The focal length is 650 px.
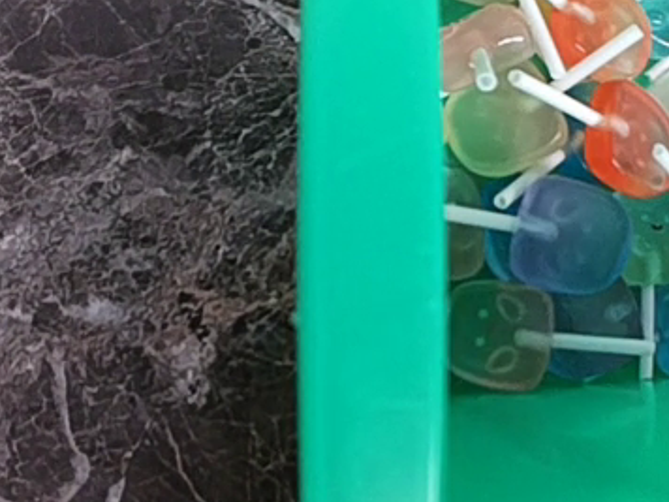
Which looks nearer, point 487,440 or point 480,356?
point 487,440

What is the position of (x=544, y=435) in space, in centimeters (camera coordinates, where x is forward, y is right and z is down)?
(8.4, 2.9, 2.5)

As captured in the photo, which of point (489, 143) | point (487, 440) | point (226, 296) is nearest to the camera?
point (487, 440)

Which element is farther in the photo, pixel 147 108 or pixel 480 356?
pixel 147 108

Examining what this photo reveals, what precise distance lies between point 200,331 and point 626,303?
0.095 meters

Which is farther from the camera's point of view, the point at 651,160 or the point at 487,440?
the point at 651,160

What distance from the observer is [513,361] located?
113 mm

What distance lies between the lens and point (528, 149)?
10.9 cm

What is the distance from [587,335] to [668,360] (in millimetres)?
22

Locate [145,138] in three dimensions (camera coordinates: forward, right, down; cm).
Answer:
(15.1, -4.5, -2.8)

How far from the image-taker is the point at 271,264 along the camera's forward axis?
0.497ft

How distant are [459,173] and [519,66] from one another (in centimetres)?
2.2

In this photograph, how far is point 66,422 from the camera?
0.141m

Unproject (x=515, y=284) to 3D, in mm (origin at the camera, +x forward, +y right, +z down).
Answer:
(114, 33, 6)

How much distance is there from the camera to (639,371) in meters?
0.124

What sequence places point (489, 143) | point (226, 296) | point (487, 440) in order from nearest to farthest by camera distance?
point (487, 440) < point (489, 143) < point (226, 296)

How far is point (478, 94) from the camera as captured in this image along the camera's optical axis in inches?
4.25

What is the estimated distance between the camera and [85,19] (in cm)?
15.2

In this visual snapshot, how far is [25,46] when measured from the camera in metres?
0.149

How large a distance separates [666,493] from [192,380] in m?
0.112

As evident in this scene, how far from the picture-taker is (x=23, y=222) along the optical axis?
145mm

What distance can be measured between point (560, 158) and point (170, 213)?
0.290ft

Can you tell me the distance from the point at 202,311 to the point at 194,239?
1.7 centimetres
